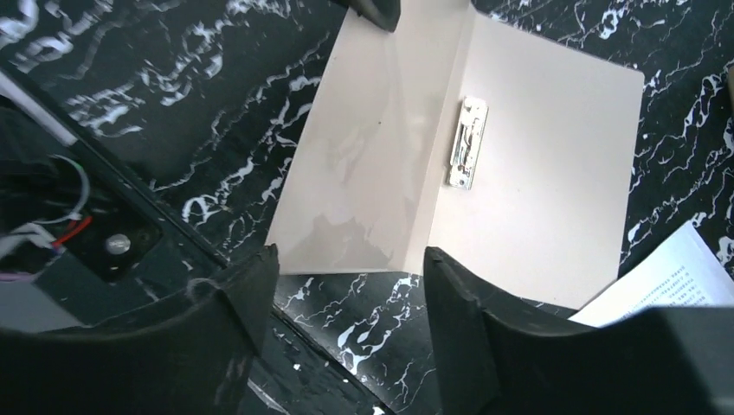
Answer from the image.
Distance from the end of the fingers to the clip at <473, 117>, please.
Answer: 32.3 centimeters
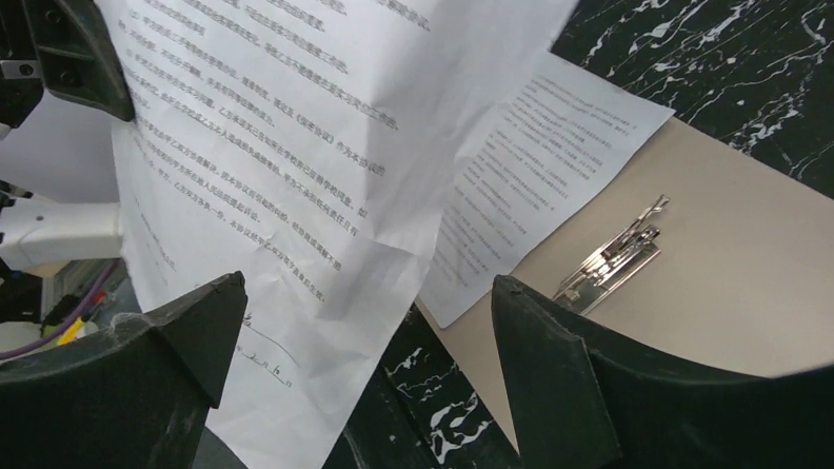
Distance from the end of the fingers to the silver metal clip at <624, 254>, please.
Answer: 32.5 centimeters
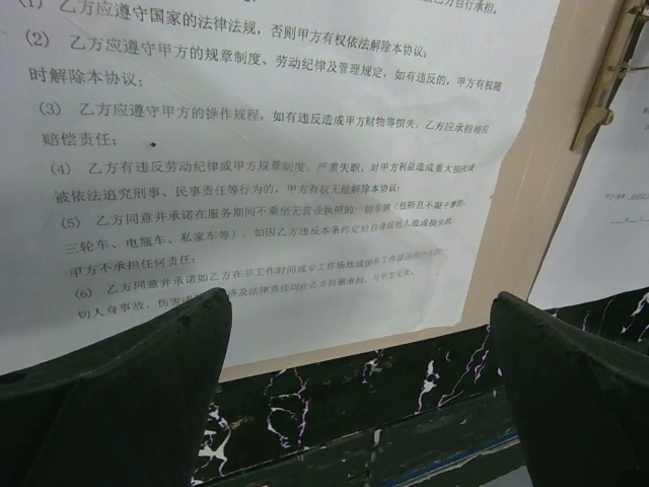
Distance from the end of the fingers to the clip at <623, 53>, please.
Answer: 16.3 centimeters
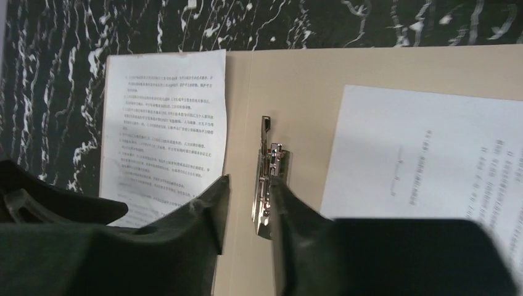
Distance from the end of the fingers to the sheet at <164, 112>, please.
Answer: 23.5 centimeters
